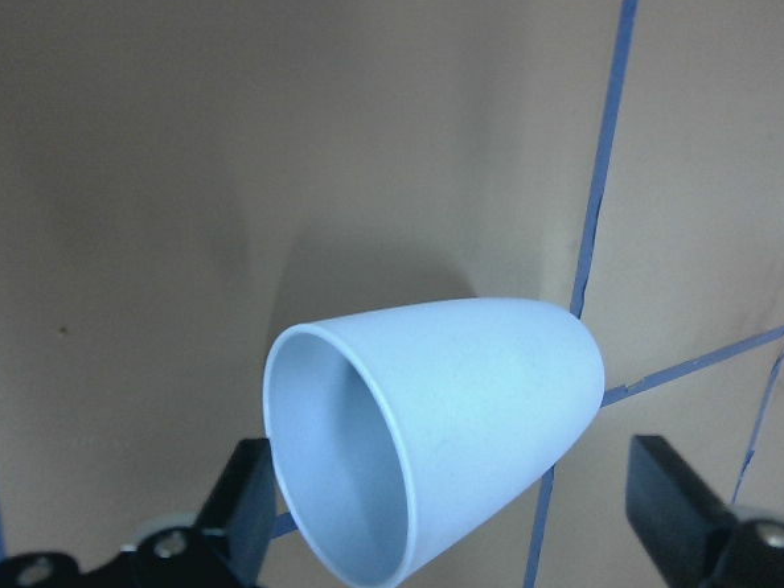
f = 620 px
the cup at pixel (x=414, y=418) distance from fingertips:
13 millimetres
